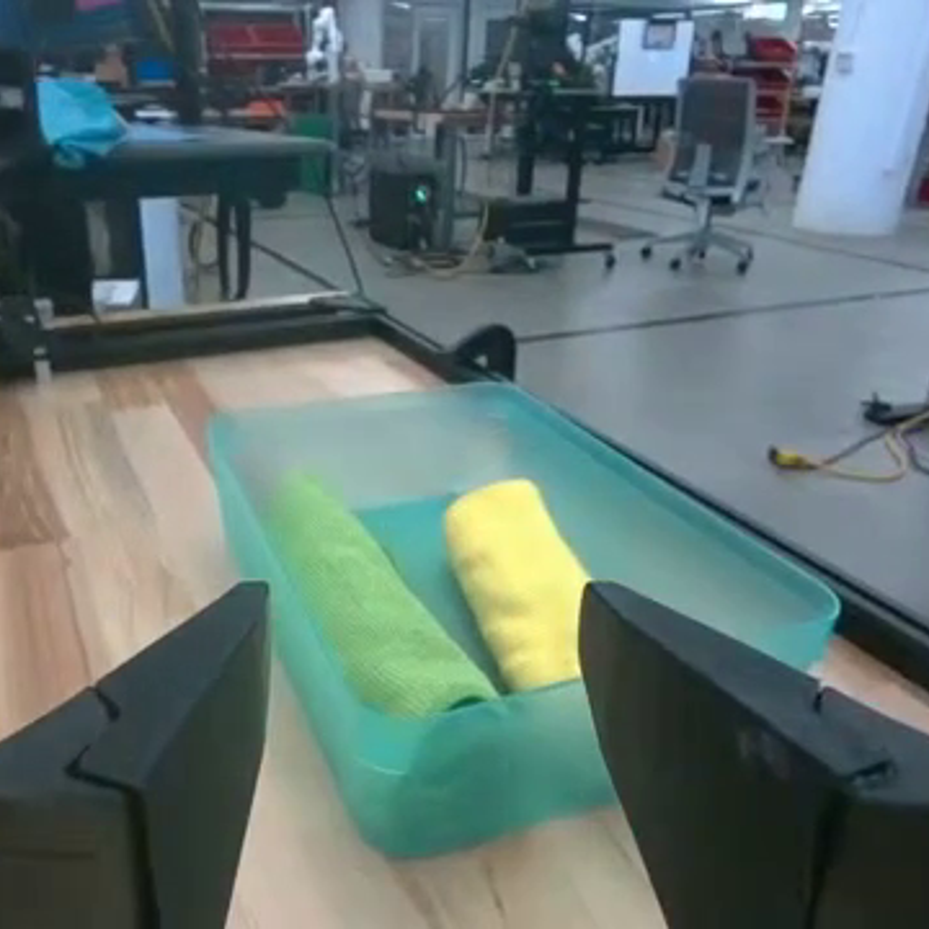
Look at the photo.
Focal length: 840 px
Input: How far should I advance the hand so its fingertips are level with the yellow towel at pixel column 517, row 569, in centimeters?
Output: 24.0 centimeters.
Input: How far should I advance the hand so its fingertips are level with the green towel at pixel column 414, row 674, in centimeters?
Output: 14.5 centimeters.
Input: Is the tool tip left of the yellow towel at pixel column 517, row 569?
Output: Yep.
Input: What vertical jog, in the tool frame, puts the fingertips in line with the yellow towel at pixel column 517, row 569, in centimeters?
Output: Down 11.8 centimeters.
